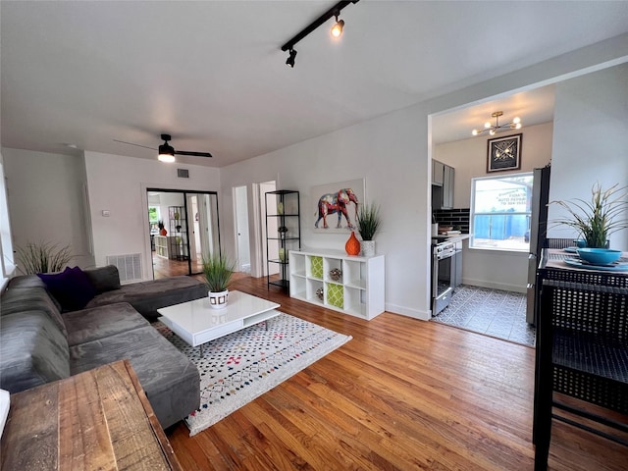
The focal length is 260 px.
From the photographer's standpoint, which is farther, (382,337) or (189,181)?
(189,181)

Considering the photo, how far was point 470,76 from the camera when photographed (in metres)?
2.39

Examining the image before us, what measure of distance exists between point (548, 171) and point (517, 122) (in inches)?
39.5

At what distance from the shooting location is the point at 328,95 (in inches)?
105

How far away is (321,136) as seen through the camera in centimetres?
396

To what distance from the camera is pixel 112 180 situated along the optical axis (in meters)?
4.68

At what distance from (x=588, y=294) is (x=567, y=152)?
209cm

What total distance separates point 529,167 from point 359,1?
154 inches

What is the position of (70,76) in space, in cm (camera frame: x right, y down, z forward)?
(-206, -134, 216)

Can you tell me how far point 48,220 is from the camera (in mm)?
4602

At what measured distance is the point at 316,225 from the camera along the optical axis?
166 inches

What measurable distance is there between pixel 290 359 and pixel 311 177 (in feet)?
9.23

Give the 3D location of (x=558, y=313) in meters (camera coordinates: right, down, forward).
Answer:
(1.24, 0.39, 1.29)

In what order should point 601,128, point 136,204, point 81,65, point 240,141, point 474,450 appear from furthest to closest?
point 136,204, point 240,141, point 601,128, point 81,65, point 474,450

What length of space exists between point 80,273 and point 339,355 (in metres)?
3.13

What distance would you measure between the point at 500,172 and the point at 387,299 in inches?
115

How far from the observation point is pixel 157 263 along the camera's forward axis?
714 centimetres

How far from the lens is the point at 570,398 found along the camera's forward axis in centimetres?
181

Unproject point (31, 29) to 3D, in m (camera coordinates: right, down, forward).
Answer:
(-1.80, -1.31, 1.63)

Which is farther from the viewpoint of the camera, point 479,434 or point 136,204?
point 136,204

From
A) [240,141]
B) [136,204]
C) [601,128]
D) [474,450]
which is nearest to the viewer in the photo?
[474,450]

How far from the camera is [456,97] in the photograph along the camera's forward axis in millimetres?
2686

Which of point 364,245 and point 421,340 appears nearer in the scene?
point 421,340
